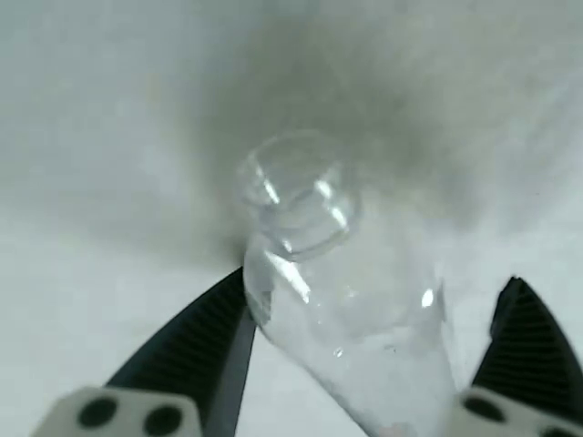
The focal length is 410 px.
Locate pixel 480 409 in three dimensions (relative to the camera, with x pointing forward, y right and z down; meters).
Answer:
(0.073, 0.032, 0.034)

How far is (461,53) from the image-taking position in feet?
0.32

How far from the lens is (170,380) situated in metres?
0.09

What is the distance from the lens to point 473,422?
7.0 centimetres

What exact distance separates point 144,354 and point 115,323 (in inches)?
2.76

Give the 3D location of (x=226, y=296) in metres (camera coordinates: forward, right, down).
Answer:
(0.114, -0.020, 0.022)

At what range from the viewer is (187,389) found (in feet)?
0.28

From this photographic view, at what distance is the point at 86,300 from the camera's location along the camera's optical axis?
14.2 cm

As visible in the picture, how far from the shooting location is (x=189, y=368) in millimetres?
90

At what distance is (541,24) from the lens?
0.314 feet

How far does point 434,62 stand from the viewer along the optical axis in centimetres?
9.9

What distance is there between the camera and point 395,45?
96 mm

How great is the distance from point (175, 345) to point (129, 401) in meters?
0.02

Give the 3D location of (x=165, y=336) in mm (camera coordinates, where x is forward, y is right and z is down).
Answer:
(97, -31, 28)

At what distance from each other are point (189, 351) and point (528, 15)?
10.9 cm
